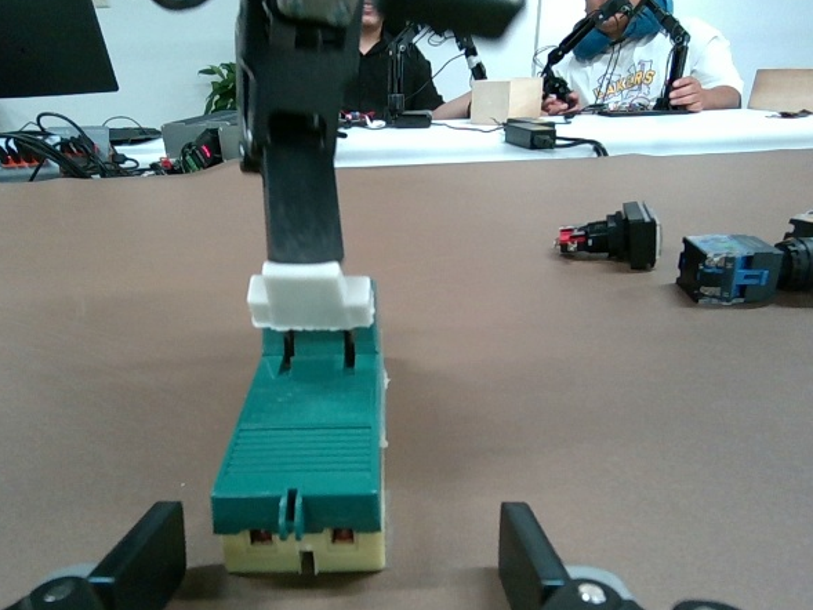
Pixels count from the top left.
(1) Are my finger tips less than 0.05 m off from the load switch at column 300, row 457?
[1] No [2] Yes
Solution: [2]
